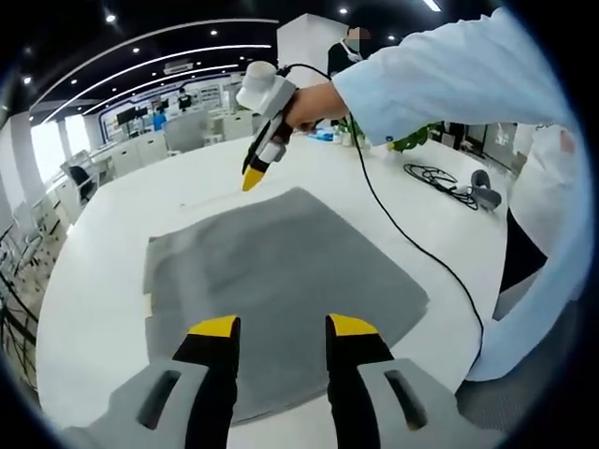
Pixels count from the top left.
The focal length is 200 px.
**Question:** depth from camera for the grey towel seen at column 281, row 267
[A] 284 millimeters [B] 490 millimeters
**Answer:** A

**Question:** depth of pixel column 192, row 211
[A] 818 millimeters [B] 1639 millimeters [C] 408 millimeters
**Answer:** C

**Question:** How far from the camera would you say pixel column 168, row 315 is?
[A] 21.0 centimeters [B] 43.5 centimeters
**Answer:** A

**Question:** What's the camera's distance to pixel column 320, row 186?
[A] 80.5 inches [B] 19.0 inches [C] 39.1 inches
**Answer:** B

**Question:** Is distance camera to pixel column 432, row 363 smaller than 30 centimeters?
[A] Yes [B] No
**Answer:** A

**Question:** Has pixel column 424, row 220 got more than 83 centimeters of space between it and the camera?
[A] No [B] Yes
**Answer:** A

